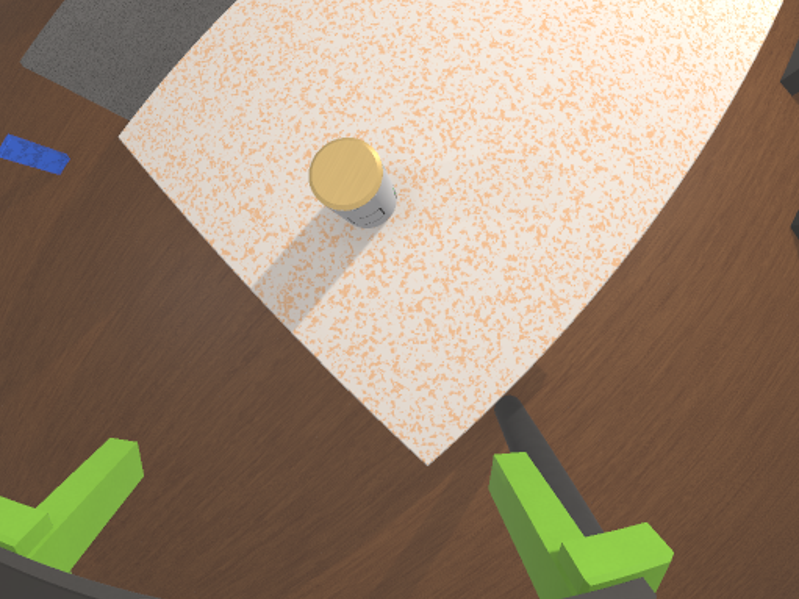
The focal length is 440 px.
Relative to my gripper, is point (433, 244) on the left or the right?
Right, I think.

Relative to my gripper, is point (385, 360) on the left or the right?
Right, I think.

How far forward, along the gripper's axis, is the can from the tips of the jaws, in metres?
0.282 m forward.

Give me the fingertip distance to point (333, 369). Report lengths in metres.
approx 0.396 m

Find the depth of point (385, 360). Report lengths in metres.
0.478 m.

